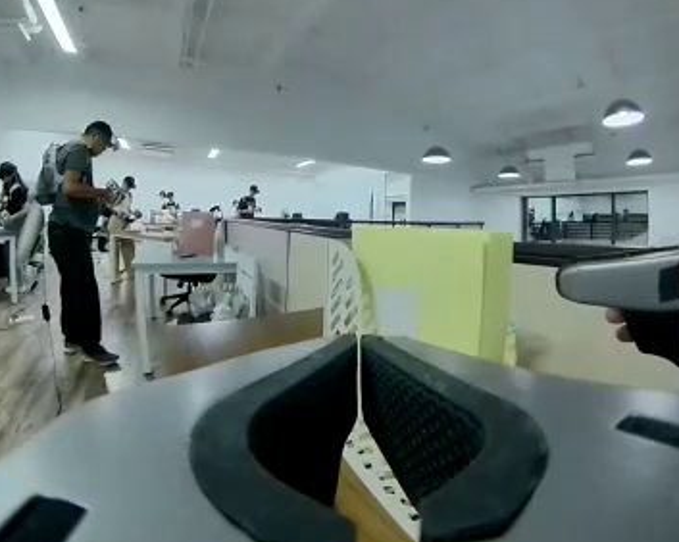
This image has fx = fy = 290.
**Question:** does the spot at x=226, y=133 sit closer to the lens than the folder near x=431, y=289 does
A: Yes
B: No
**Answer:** B

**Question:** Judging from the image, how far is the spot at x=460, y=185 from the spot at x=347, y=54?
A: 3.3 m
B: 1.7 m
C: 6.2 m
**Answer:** A

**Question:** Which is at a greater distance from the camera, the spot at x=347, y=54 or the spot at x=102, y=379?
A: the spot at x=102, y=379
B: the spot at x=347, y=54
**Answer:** B

